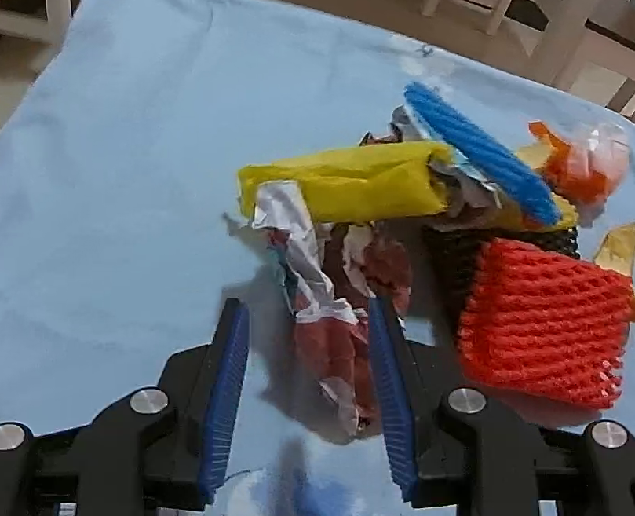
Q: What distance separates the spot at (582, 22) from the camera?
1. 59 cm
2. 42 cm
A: 1
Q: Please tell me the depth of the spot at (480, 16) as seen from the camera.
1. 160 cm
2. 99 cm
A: 1
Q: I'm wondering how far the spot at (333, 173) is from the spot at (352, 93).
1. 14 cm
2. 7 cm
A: 1
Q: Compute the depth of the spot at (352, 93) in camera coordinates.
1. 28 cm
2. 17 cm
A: 1
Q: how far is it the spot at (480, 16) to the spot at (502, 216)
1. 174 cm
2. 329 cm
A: 1
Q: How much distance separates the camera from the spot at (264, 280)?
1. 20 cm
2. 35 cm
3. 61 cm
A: 1
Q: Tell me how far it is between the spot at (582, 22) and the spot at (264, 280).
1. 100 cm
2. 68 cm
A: 2
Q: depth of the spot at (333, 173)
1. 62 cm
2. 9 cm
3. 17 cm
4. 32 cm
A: 3
